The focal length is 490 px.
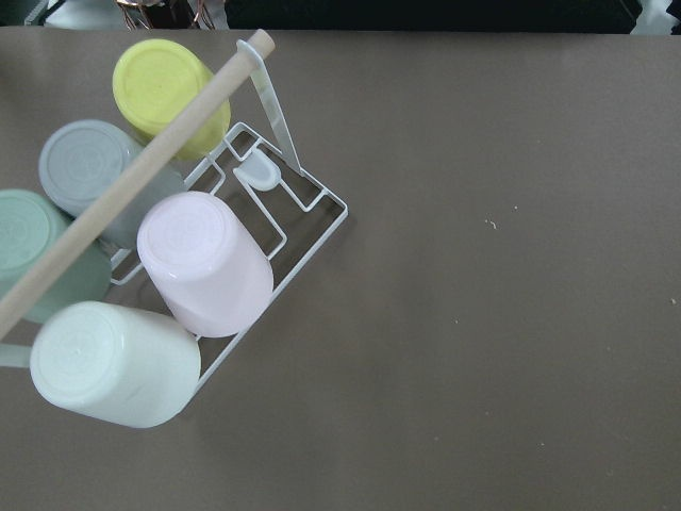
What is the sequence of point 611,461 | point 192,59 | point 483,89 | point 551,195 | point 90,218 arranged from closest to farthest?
point 90,218, point 192,59, point 611,461, point 551,195, point 483,89

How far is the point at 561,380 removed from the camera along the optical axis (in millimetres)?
399

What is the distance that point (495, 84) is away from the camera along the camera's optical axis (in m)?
0.471

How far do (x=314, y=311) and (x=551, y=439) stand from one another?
21.6cm

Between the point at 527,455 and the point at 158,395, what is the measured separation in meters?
0.282

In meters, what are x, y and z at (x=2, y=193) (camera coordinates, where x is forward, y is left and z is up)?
(0.284, 0.195, 0.038)

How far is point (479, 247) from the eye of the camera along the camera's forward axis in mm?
432

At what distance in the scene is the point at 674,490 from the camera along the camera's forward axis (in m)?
0.372

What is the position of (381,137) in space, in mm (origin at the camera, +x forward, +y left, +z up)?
(467, -38, 114)

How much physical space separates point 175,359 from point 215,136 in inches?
5.41

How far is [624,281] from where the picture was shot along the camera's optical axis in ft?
1.359

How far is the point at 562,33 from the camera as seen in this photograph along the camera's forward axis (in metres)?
0.478

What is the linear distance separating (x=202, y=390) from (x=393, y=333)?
0.555 ft

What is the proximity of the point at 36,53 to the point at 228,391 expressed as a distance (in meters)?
0.416

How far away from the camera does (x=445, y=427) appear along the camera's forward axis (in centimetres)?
39.8

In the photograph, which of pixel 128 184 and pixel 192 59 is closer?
pixel 128 184

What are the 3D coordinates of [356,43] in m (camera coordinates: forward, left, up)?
(0.496, -0.016, 0.216)

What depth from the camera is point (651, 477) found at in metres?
0.375

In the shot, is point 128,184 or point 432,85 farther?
point 432,85

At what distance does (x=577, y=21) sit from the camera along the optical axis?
0.479m

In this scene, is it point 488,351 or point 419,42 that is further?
point 419,42

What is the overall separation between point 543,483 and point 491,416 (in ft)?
0.200

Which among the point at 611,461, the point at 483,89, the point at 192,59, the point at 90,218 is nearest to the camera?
the point at 90,218
